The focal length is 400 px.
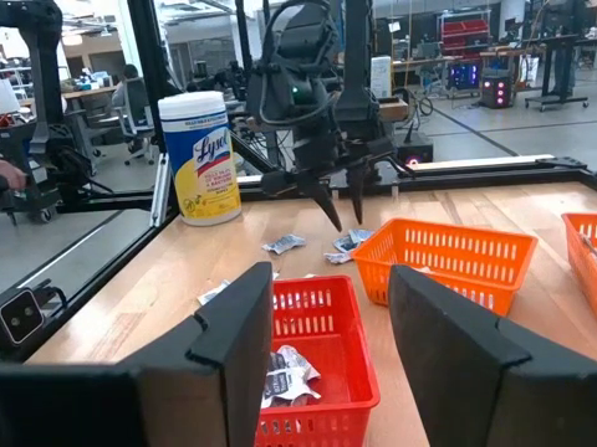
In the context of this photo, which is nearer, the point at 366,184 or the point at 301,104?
the point at 301,104

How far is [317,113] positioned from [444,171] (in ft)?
1.69

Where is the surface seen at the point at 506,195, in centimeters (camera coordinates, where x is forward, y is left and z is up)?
(75.5, -38.8, 5.2)

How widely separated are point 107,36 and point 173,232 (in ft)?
13.32

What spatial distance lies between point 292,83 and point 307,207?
0.37 metres

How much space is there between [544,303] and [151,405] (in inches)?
18.97

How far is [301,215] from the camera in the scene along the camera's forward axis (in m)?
0.77

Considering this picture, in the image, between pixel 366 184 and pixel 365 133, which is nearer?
pixel 365 133

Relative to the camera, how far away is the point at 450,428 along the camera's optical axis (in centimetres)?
7.3

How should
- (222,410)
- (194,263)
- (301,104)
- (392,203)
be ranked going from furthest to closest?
(392,203)
(194,263)
(301,104)
(222,410)

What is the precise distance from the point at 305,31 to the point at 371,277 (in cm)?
30.1

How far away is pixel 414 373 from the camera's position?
0.09 metres

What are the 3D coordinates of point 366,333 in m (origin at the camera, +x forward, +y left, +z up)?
(0.419, -0.070, -0.114)

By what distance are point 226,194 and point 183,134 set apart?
0.435 ft

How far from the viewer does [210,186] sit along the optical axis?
0.72 meters

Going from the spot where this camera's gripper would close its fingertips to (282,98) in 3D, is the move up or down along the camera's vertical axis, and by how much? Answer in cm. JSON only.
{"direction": "up", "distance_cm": 16.2}

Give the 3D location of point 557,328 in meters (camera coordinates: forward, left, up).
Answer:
(0.388, -0.249, -0.101)

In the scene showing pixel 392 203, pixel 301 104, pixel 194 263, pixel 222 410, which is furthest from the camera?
pixel 392 203

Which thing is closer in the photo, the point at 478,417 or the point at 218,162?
the point at 478,417

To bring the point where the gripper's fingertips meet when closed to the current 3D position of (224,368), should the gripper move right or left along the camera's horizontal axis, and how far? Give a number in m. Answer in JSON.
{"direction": "left", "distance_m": 0.020}

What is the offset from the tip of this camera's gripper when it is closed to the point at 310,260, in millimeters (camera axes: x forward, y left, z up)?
(481, -8, -35)

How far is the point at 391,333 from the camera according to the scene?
0.41m

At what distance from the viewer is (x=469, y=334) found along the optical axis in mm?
66

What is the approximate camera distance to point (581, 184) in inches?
30.70

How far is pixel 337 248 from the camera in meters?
0.61

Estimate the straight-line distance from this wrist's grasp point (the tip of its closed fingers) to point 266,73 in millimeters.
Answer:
406

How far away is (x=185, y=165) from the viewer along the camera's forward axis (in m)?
0.70
